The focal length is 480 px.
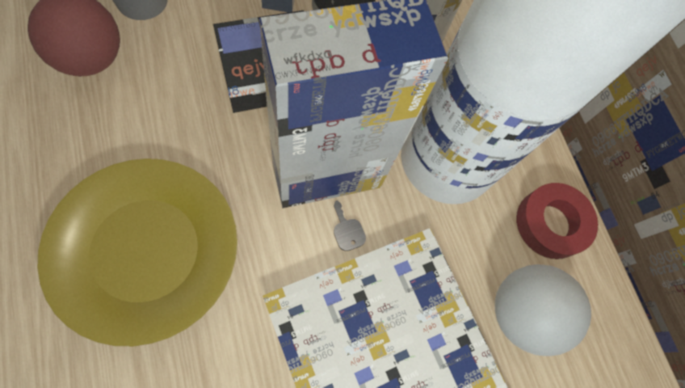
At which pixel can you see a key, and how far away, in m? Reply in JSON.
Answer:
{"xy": [347, 230], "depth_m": 0.394}

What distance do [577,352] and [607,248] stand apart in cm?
9.7

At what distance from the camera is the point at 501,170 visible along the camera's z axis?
13.62 inches

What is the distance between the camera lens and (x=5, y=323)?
0.35 meters

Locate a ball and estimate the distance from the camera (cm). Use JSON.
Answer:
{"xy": [73, 35], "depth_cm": 36.6}

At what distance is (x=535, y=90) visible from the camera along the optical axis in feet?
0.81

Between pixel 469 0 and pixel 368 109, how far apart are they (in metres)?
0.30

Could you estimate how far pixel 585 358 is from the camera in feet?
1.26

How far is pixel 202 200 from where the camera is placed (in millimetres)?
382

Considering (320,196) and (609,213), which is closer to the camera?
(320,196)

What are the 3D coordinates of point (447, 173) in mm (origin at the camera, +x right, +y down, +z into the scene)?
(80, -16, 363)

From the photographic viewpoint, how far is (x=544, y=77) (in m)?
0.24

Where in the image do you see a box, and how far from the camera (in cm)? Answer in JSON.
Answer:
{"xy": [345, 93], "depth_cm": 24.3}

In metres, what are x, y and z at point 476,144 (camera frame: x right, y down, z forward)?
(0.087, -0.032, 0.312)

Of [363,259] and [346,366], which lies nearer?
[346,366]

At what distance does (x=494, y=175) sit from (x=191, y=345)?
260 millimetres

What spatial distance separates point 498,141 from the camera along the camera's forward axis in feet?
0.98

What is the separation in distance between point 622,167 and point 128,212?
0.78 m

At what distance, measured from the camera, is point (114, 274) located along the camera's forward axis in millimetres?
363

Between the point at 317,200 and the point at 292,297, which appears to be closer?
the point at 292,297
